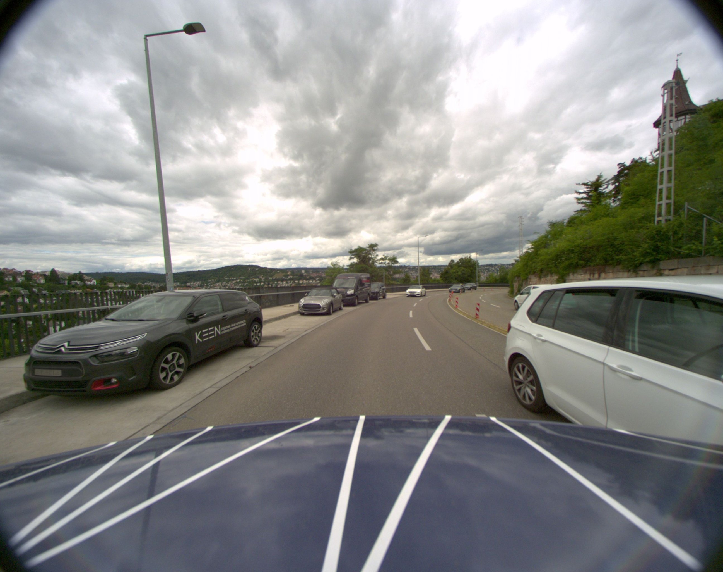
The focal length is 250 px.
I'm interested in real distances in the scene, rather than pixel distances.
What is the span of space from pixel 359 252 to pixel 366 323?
3338 centimetres

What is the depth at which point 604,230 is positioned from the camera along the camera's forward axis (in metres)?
12.7

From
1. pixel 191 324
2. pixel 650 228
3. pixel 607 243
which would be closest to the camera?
pixel 191 324

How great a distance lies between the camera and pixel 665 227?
9535 millimetres

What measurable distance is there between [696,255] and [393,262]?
147 ft

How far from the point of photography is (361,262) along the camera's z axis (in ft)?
148

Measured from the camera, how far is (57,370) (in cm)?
312

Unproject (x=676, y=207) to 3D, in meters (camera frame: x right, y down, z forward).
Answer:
(12.55, -3.27, 10.17)

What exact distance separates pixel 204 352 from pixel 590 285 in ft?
58.0

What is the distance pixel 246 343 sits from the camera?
617 cm

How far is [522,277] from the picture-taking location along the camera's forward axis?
78.7ft

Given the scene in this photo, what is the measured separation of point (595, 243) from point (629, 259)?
286 cm

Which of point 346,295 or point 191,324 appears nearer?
point 191,324

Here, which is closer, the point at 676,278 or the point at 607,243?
the point at 676,278

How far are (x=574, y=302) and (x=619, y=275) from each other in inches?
523

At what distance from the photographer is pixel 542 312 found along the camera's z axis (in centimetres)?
310

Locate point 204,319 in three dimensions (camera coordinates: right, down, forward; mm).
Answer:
(-3201, 623, 5142)

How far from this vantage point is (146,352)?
11.6 ft

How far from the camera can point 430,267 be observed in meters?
60.7

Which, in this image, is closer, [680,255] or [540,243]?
[680,255]

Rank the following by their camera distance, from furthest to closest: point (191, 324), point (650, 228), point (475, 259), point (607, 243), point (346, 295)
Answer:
point (475, 259) > point (346, 295) > point (607, 243) > point (650, 228) > point (191, 324)

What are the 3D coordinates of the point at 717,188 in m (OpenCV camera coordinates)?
(13.39, -3.77, 9.58)

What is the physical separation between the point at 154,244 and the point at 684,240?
61.9 feet
